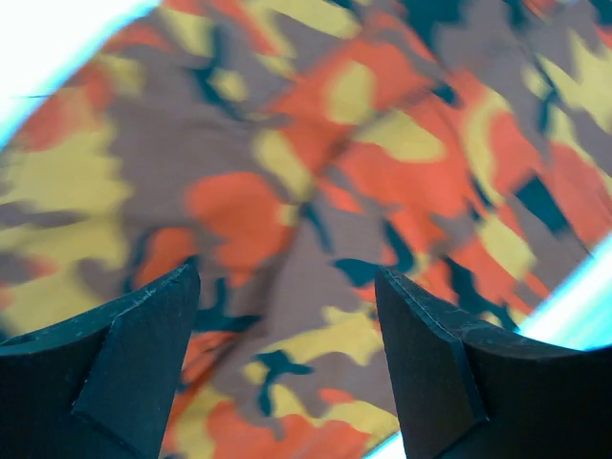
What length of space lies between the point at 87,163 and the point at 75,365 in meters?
0.246

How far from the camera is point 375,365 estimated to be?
343mm

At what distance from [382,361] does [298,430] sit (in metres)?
0.095

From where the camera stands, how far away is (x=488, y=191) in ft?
1.102

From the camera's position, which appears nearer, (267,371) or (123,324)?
(123,324)

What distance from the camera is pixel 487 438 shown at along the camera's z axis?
6.6 cm

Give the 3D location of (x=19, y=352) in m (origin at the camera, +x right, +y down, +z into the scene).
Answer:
(-0.047, 0.020, 0.063)

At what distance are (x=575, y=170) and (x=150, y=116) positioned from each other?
0.379 metres

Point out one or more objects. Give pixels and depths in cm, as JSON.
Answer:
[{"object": "trousers", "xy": [316, 191], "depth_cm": 30.0}]

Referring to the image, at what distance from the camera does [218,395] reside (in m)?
0.297

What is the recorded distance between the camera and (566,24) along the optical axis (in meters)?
0.328

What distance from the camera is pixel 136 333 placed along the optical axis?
0.095m

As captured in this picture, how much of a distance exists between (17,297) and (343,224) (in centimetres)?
25.3

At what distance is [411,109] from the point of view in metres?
0.310

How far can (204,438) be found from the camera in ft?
0.978

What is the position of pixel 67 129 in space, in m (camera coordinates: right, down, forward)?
(-0.168, -0.075, 0.270)

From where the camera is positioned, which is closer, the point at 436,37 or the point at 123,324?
the point at 123,324

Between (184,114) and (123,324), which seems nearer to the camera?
(123,324)
